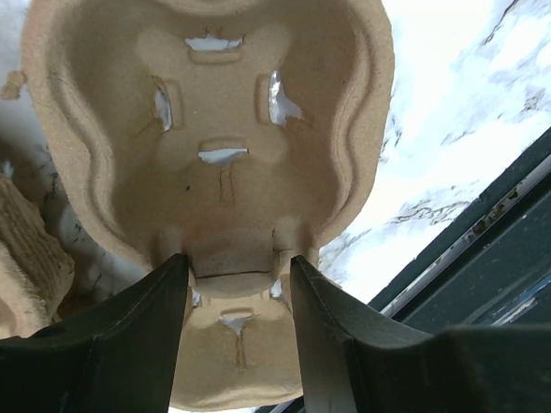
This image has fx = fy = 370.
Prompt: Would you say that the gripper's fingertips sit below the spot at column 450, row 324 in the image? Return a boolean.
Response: False.

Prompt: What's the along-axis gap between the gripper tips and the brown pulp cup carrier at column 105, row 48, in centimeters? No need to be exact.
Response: Roughly 3 centimeters ahead of the tips.

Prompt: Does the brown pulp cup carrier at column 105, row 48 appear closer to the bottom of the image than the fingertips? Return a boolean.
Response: False.

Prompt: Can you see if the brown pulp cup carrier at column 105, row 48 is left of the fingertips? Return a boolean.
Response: true

